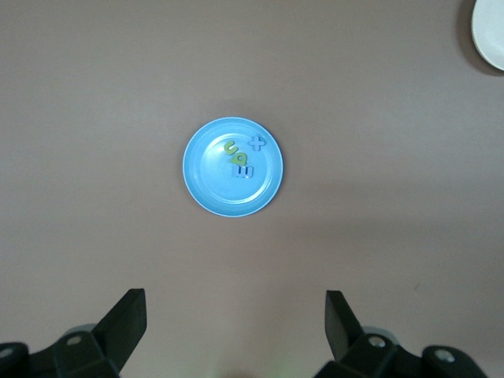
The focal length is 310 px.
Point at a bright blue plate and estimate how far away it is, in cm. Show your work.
Pixel: (213, 177)
Opposite edges: (182, 166), (283, 166)
Apparent size = 283 - 182 = 101 px
Actual size ~ 20.2 cm
Depth = focal length * actual size / apparent size = 310 * 20.2 / 101 = 62.0 cm
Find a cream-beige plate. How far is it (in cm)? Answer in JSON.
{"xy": [490, 35], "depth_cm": 57.1}
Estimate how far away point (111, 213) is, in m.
0.66
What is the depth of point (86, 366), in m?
0.09
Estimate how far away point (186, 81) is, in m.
0.61
